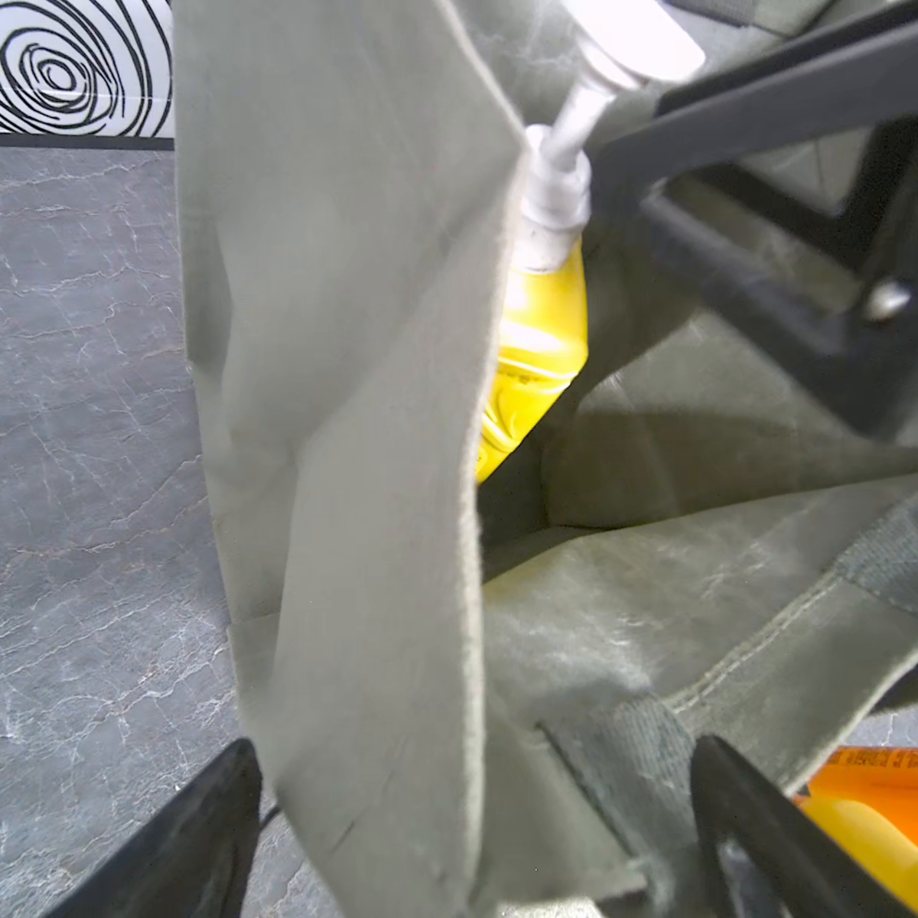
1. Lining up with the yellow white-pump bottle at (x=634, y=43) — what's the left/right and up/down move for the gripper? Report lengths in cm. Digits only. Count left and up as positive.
[-3.5, 11.4]
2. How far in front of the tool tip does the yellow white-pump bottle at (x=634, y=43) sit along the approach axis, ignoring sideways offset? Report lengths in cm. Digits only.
7.5
